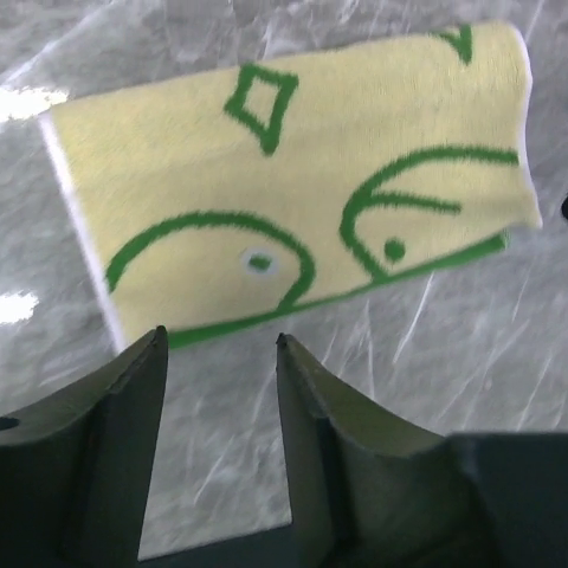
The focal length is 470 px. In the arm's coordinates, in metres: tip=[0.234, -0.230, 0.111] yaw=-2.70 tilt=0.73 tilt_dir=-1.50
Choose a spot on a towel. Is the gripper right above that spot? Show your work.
Towel: at (250, 194)
Going straight down, the gripper lands at: (175, 286)
Error right in the picture: about 0.038 m
Error up in the picture: about 0.045 m
Picture right, in the arm's axes = (cos(yaw), sin(yaw)) = (cos(-2.70), sin(-2.70)) = (-0.904, -0.427)
Picture up, in the arm's axes = (-sin(yaw), cos(yaw)) = (0.427, -0.904)
Move = error right * picture right + error up * picture up = 0.038 * (-0.904, -0.427) + 0.045 * (0.427, -0.904) = (-0.015, -0.057) m
Target = tip + move = (0.234, -0.230) + (-0.015, -0.057) = (0.219, -0.287) m
Distance to move = sqrt((-0.015)^2 + (-0.057)^2) = 0.059 m
Lined up (within 0.02 m)? 0.059 >= 0.02, so no
